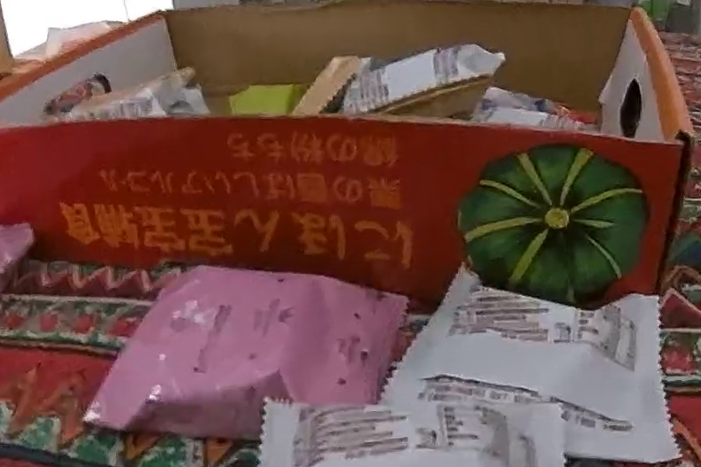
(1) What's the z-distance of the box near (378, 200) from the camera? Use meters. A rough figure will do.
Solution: ~0.21 m
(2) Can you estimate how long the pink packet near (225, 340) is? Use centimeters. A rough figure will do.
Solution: ~8 cm
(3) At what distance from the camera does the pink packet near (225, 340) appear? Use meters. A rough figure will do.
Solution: ~0.19 m
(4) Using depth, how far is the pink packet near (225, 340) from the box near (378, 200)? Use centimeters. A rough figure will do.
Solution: ~7 cm
